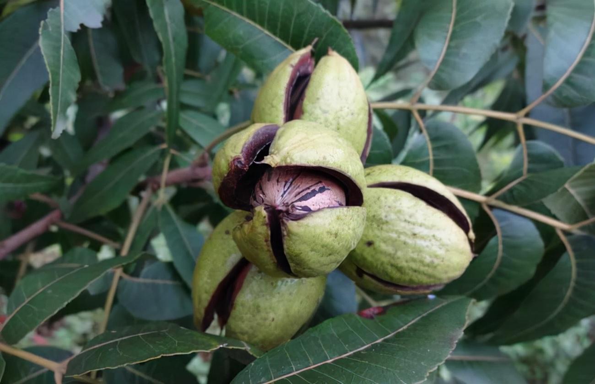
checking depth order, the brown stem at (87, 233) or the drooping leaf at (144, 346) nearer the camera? It's the drooping leaf.
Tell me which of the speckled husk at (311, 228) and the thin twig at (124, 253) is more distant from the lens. That would be the thin twig.
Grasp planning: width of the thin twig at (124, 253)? I'd estimate 0.2cm.
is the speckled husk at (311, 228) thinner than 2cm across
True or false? false
